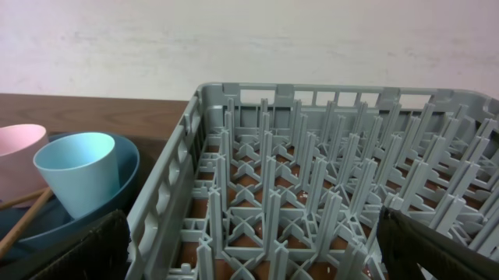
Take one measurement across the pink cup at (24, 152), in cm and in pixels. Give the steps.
Physical size: about 8.8 cm
Opposite edges: (24, 124), (24, 194)
Apparent size = 194 - 124 = 70 px
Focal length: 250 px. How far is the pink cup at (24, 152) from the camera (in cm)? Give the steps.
Distance = focal length * physical size / apparent size = 250 * 8.8 / 70 = 31.4 cm
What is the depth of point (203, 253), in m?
0.236
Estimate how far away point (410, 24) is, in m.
0.506
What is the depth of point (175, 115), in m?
0.551
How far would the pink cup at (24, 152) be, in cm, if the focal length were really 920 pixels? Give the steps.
Distance = focal length * physical size / apparent size = 920 * 8.8 / 70 = 115.7 cm
